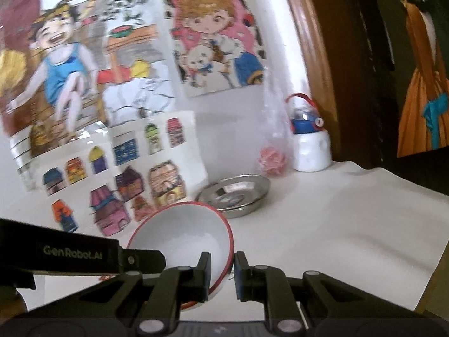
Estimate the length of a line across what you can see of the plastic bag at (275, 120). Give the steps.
Actual size ≈ 6.5 cm
Edges: (262, 120), (290, 122)
Apparent size = sqrt((290 - 262)^2 + (122 - 120)^2) = 28 px
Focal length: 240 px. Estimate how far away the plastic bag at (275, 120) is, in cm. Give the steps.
Depth = focal length * actual size / apparent size = 240 * 6.5 / 28 = 55.7 cm
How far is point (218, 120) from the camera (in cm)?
54.8
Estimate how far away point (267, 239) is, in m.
0.38
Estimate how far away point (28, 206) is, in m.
0.37
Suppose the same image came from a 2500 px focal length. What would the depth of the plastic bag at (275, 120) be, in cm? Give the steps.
Depth = focal length * actual size / apparent size = 2500 * 6.5 / 28 = 580.4 cm
